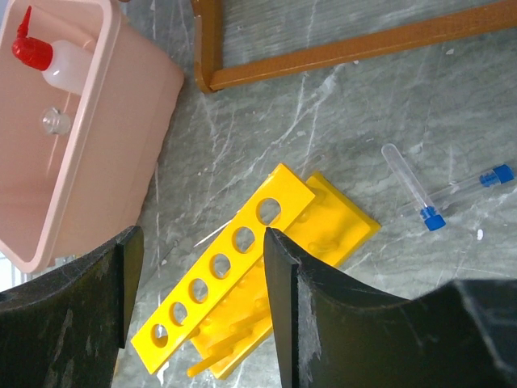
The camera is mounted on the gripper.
Operator: Nudging the bottle at (60, 58) so it sits further from the image's vertical centre line means moving it which way, right or left? Format: JSON
Robot: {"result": "left"}
Operator: Sorting the image centre and the pink tub at (63, 183) by x descending, which comes first, the object or the centre? Format: JSON
Robot: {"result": "the centre"}
Operator: Because of the bottle at (60, 58), which side of the frame is the risky lane, left or right? Format: JSON
Robot: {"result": "left"}
